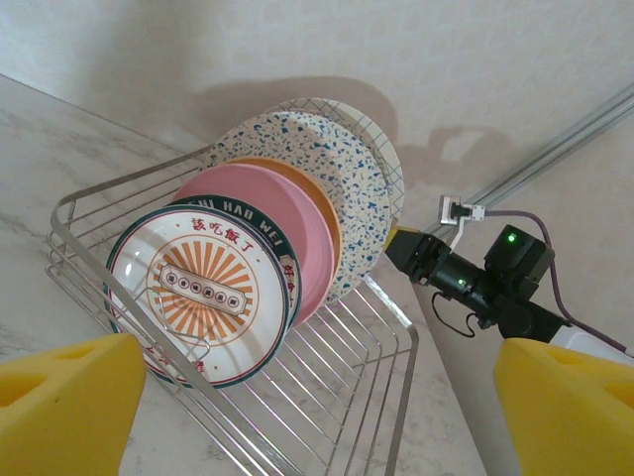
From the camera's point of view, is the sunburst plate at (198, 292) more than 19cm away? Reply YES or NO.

YES

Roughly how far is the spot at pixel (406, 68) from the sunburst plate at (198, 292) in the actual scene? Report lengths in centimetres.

44.8cm

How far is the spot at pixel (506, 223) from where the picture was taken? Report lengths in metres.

0.853m

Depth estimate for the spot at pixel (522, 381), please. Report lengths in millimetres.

83mm

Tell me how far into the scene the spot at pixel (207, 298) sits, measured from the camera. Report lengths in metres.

0.372m

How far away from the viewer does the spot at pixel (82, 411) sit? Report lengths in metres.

0.073m

